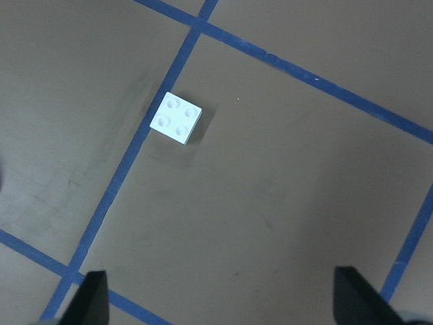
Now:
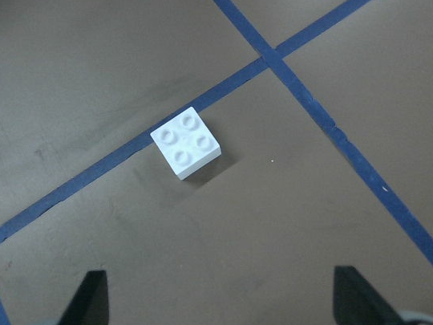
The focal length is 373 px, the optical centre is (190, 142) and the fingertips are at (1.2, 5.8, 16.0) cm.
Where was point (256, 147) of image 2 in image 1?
[223, 95]
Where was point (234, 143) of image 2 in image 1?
[207, 100]
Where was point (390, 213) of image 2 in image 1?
[326, 93]
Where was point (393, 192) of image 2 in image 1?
[322, 78]
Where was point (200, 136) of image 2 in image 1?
[185, 109]
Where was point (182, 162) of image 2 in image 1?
[183, 133]
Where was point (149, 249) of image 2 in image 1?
[190, 199]
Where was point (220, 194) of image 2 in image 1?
[216, 139]
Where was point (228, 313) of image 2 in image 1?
[261, 208]
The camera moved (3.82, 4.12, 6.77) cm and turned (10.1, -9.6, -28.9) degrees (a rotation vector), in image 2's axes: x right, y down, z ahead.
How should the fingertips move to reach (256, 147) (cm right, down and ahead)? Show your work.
In image 1: (223, 95)
Lens distortion: small
Without the rotation = (223, 95) rotated by (-10.1, 9.6, 28.9) degrees = (288, 196)
Disparity in y = 196 - 147 = 49 px
Pixels from centre = 196 - 142 = 54 px
Depth = (focal length · move down - pixels from centre · move ahead) / disparity = (373 · 4.12 - 54 · 6.77) / 49 = (1536.76 - 365.58) / 49 = 1171.18 / 49 = 23.9 cm
Right of the camera = (x - centre x) · depth / focal length = (256 - 190) · 23.9 / 373 = 4.2 cm
Down from the camera = (y - centre y) · depth / focal length = (147 - 142) · 23.9 / 373 = 0.3 cm
Offset = (right, down, depth) - fingertips = (4.2, 0.3, 23.9) - (1.2, 5.8, 16.0) = (3.0, -5.5, 7.9) cm
If I closed now, would that point be between the fingertips? no
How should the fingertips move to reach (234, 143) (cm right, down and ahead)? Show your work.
In image 1: (207, 100)
Lens distortion: small
Without the rotation = (207, 100) rotated by (-10.1, 9.6, 28.9) degrees = (270, 193)
Disparity in y = 193 - 143 = 50 px
Pixels from centre = 193 - 142 = 51 px
Depth = (focal length · move down - pixels from centre · move ahead) / disparity = (373 · 4.12 - 51 · 6.77) / 50 = (1536.76 - 345.27) / 50 = 1191.49 / 50 = 23.8 cm
Right of the camera = (x - centre x) · depth / focal length = (234 - 190) · 23.8 / 373 = 2.8 cm
Down from the camera = (y - centre y) · depth / focal length = (143 - 142) · 23.8 / 373 = 0.1 cm
Offset = (right, down, depth) - fingertips = (2.8, 0.1, 23.8) - (1.2, 5.8, 16.0) = (1.6, -5.7, 7.8) cm
If I closed now, would that point be between the fingertips? no
